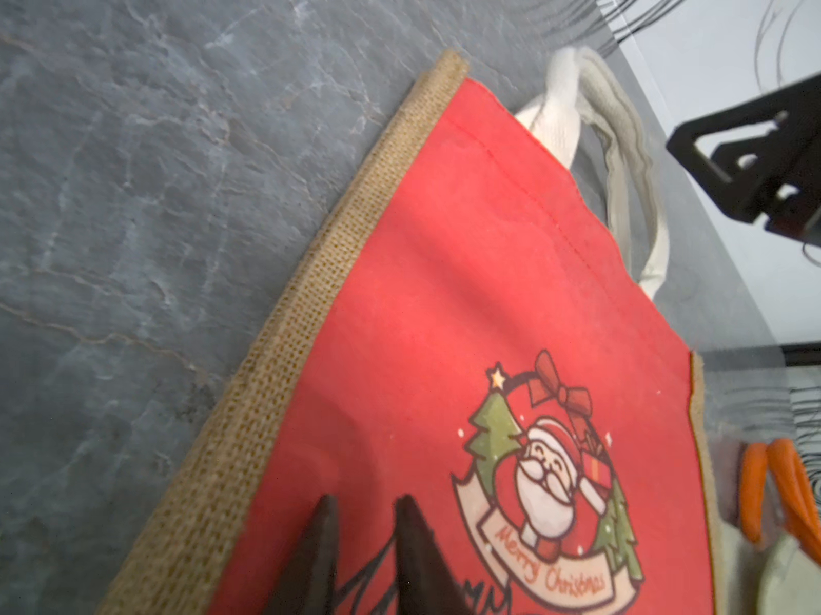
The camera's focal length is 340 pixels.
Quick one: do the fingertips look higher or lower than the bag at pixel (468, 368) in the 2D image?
lower
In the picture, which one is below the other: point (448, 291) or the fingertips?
the fingertips
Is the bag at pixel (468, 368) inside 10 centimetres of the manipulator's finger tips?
yes
